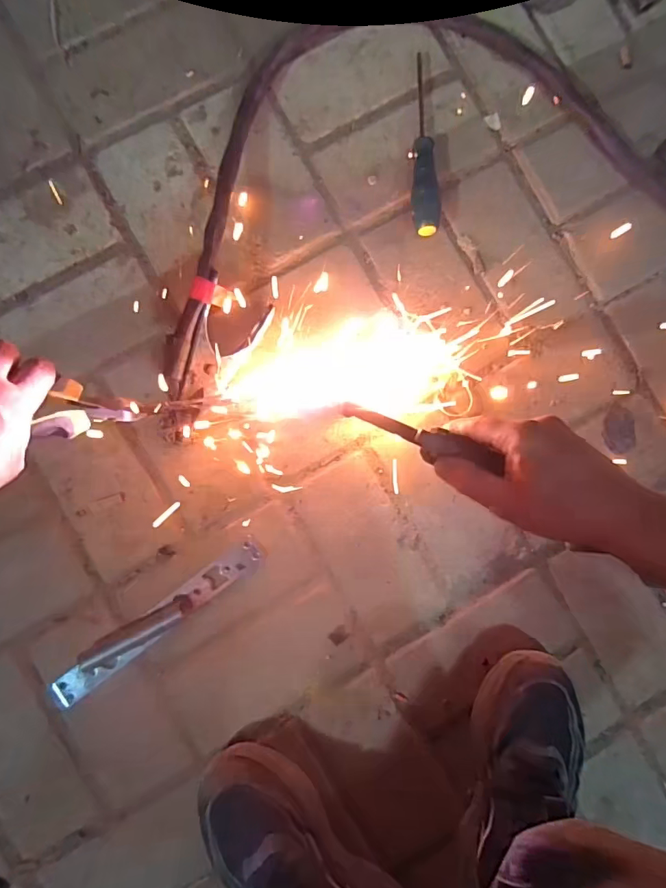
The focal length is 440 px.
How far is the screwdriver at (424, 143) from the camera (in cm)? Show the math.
Opposite edges: (421, 53), (421, 237)
Physical span parallel to the image plane ≈ 19.0 cm
Span in pixels = 237 − 53 = 184 px
Distance = focal length × physical span ÷ span in pixels = 440 × 19.0 ÷ 184 = 45.4 cm
